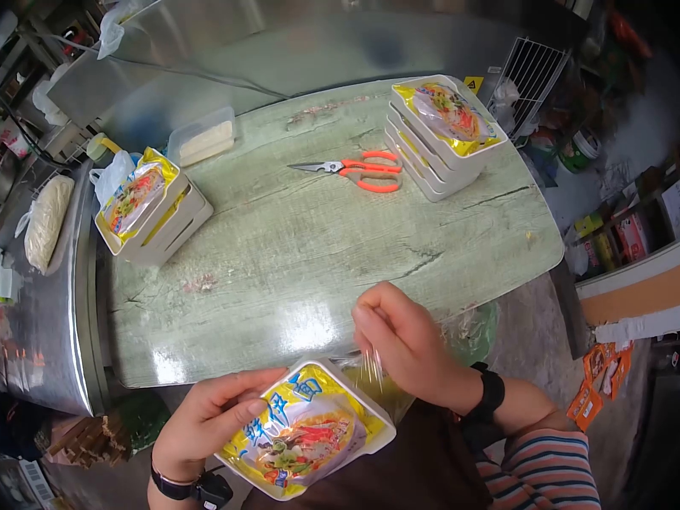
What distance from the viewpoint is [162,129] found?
0.46 meters

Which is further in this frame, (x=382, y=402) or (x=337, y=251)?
(x=337, y=251)

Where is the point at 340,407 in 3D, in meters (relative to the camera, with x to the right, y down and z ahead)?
(0.003, 0.132, 0.199)

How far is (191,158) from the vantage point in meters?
0.48

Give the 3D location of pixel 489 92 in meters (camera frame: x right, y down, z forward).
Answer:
(0.520, -0.546, 0.656)

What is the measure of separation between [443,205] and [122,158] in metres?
0.61

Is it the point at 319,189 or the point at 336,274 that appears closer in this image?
the point at 336,274

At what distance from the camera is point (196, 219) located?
0.42m

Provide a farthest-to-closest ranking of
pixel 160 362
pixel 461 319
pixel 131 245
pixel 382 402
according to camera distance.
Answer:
pixel 461 319, pixel 160 362, pixel 131 245, pixel 382 402

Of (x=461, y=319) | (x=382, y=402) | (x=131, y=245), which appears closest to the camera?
(x=382, y=402)

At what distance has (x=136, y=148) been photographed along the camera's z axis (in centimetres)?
44.7

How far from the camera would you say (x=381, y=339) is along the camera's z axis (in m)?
0.21

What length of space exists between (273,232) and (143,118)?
45.6cm

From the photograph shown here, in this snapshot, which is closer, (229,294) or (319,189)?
(229,294)

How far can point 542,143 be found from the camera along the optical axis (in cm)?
134.2

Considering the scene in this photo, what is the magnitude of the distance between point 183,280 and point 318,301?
0.25 meters

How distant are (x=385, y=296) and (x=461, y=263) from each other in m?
0.25

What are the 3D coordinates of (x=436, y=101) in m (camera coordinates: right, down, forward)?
(0.146, -0.226, 0.321)

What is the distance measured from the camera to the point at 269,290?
1.317 ft

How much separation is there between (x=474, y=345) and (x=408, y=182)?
53.6 centimetres

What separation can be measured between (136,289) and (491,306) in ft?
2.92

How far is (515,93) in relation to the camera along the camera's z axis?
627mm

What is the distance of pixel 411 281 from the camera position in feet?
1.31
